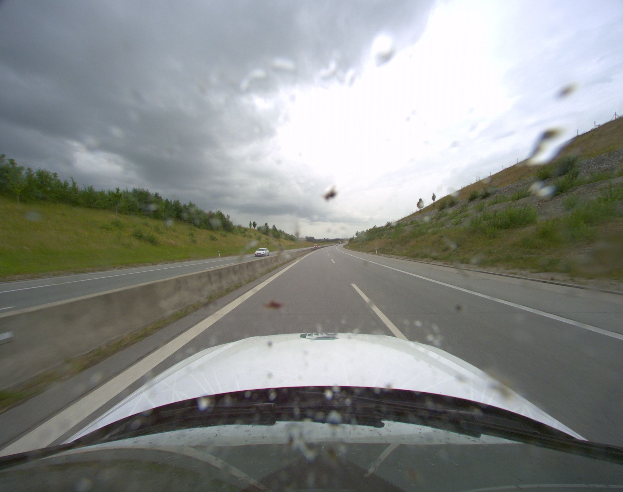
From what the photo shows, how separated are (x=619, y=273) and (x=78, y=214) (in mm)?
47128

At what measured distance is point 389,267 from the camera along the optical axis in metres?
16.3

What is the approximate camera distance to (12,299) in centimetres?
469

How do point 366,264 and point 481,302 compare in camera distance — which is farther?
point 366,264

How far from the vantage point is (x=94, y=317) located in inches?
142

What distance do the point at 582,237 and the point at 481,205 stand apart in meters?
24.0

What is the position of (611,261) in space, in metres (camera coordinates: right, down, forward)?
(11.89, 0.66, 9.38)

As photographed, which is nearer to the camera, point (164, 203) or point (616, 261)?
point (616, 261)

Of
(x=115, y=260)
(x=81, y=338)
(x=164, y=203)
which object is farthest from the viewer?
(x=164, y=203)

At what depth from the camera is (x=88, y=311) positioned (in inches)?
139

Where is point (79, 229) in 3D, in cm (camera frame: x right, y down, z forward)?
(-2558, -167, 2528)

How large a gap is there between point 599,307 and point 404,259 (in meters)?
19.7

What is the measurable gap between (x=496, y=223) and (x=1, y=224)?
133 feet

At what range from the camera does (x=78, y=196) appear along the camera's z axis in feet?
107

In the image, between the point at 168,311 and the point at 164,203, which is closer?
the point at 168,311

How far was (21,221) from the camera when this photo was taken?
21.1 m

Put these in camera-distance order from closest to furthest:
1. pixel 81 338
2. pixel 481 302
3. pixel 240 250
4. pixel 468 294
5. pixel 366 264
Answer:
pixel 81 338 → pixel 481 302 → pixel 468 294 → pixel 366 264 → pixel 240 250

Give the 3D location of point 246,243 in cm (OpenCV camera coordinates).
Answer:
(-2081, -33, 7047)

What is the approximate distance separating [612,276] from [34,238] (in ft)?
116

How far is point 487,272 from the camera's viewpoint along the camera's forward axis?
12561mm

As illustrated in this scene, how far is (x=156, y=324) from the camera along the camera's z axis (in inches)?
177

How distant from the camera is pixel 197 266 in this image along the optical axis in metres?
21.3

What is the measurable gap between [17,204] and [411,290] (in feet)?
128
